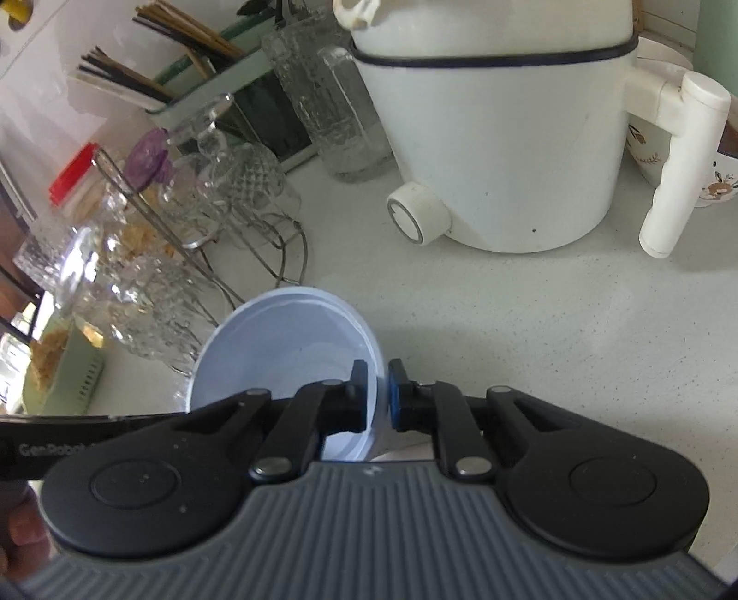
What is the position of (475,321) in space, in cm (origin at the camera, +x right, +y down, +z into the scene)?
(5.9, 2.2, 19.2)

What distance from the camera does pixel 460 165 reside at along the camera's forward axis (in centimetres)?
15.9

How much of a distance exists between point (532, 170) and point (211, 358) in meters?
0.190

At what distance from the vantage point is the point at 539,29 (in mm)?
88

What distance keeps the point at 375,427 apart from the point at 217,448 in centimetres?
7.3

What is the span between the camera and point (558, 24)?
0.085 metres

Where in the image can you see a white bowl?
(401, 455)

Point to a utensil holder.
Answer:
(231, 88)

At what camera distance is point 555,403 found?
0.151 m

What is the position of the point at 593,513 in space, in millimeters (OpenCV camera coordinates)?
(36, 37, 37)

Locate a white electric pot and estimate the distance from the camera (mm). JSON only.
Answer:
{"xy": [498, 129], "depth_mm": 131}

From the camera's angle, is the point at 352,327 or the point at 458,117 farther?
the point at 352,327

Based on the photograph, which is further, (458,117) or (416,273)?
(416,273)

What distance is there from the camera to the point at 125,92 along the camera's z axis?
8.75 inches

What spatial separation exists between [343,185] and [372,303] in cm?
13.3

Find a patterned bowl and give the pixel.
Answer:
(720, 176)

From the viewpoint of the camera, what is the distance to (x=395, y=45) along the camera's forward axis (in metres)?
0.118

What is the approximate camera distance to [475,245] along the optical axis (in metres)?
0.210

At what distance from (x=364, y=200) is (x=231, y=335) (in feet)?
0.532

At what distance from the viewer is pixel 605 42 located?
0.290ft

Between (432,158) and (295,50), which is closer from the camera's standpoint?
(432,158)
